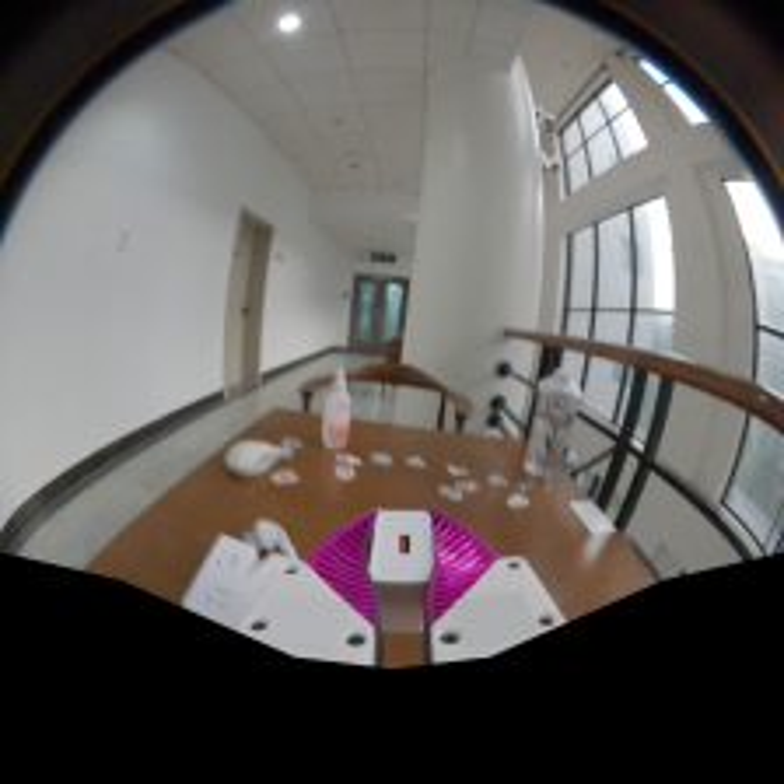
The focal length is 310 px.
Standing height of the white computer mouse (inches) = 1.5
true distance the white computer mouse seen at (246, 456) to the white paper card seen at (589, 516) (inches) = 22.3
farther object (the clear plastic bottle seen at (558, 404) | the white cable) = clear plastic bottle
